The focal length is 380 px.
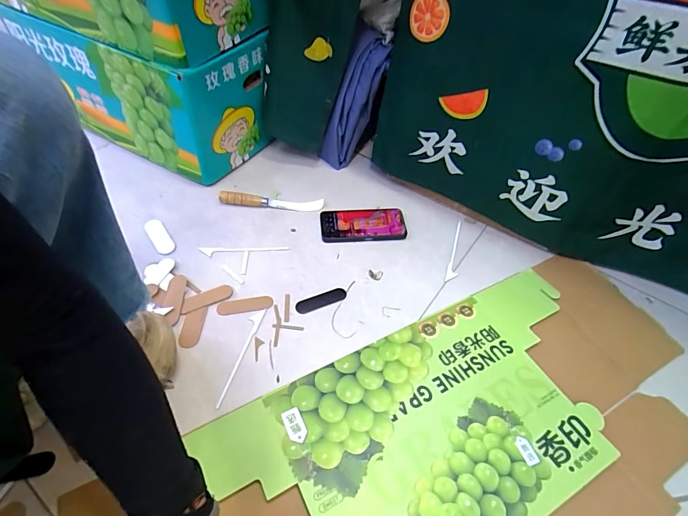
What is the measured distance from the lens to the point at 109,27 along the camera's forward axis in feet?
2.042

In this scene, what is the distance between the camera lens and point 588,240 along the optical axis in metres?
0.675

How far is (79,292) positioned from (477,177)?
0.640 meters

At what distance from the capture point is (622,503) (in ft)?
1.515

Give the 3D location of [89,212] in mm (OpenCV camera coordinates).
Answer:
(-225, -40, 332)

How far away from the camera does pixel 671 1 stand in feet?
1.417

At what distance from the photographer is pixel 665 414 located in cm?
53.8

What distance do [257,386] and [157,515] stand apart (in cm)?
28.0

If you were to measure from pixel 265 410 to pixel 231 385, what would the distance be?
6.4cm

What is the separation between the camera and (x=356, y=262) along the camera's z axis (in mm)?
681

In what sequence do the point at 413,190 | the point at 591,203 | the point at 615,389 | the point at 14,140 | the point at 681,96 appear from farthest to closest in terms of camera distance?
the point at 413,190
the point at 591,203
the point at 615,389
the point at 681,96
the point at 14,140

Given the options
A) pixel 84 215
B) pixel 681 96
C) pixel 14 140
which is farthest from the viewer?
pixel 681 96

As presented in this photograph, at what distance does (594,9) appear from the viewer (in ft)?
1.525

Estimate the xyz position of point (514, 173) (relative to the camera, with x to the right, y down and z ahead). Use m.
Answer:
(0.293, -0.145, 0.645)

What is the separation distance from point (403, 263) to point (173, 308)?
394 mm

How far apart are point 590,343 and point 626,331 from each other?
8.1 centimetres

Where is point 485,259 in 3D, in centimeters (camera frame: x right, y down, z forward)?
(26.2, 0.4, 69.8)

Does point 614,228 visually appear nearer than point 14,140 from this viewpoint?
No

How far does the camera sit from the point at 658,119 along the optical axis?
1.664 feet

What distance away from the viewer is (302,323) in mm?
600

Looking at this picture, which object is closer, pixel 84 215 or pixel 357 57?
pixel 84 215

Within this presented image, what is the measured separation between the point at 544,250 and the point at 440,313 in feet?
0.862

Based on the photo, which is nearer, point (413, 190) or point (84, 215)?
point (84, 215)
